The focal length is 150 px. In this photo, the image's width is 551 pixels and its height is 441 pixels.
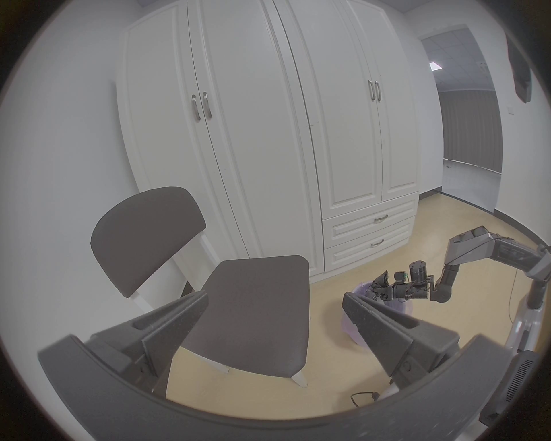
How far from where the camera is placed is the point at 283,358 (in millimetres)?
238

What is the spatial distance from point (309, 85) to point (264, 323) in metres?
0.844

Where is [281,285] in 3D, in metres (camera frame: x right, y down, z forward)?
(0.018, 0.193, 0.424)

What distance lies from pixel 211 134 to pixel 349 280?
1082mm

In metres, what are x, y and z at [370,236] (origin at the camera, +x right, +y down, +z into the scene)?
(0.600, 0.098, 0.838)

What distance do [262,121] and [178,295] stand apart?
114.6 centimetres

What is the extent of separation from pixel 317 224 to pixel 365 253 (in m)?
0.463

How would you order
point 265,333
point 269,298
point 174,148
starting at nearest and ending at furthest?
point 265,333, point 269,298, point 174,148

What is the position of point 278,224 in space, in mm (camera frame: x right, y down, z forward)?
(16, 15, 696)

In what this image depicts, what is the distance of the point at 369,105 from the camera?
52.8 cm

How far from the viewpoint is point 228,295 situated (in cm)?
43.2

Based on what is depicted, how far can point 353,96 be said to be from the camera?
1.658ft

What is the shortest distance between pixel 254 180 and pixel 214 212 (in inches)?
8.82

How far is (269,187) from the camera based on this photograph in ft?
2.036

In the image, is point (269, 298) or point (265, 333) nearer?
point (265, 333)

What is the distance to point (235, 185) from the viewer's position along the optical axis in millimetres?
592

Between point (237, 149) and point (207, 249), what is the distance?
0.422 m

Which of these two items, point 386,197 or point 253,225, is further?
point 386,197

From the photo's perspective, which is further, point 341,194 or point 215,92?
point 341,194

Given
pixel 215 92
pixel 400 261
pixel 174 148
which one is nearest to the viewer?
pixel 215 92

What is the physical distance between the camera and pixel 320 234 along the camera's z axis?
761 millimetres

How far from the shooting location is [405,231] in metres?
0.898

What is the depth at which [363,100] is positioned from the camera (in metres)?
0.517
